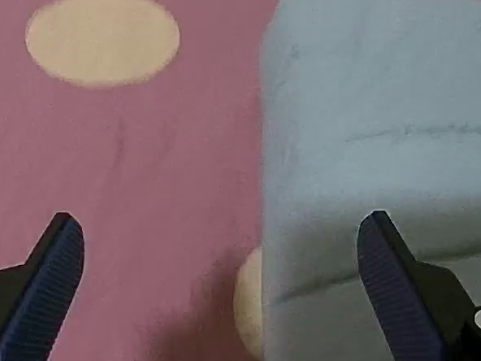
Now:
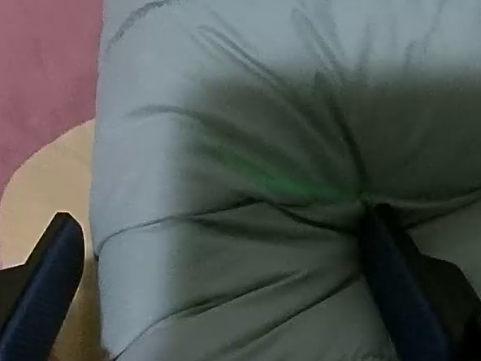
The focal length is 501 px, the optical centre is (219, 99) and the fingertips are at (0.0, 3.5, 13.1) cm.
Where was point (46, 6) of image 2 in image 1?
[240, 151]
